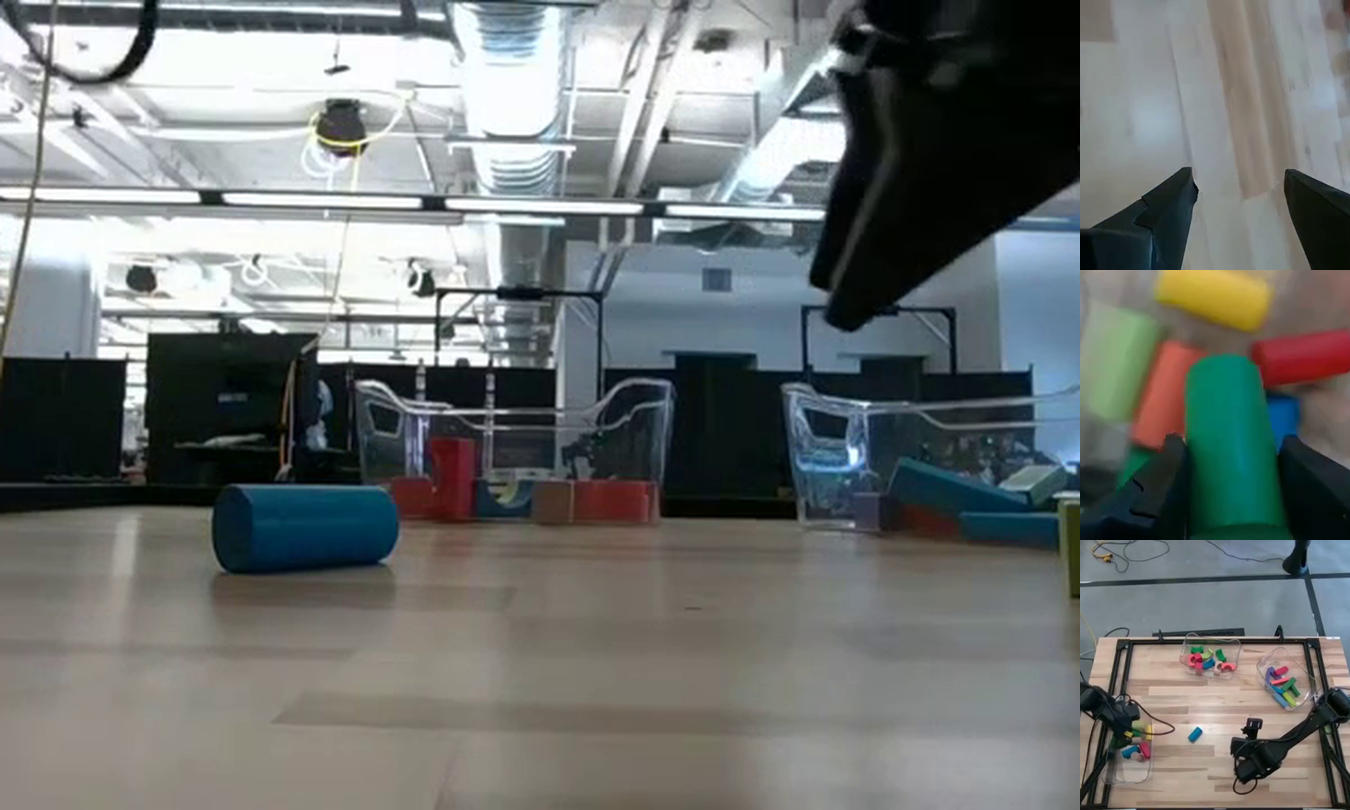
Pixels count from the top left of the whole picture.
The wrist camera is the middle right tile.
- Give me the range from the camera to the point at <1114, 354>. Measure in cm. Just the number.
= 17.7
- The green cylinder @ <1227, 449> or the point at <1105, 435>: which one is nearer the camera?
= green cylinder @ <1227, 449>
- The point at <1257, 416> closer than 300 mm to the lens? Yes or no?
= Yes.
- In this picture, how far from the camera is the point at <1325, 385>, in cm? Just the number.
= 23.7
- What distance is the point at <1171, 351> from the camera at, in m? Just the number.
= 0.180
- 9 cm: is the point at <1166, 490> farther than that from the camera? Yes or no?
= No.
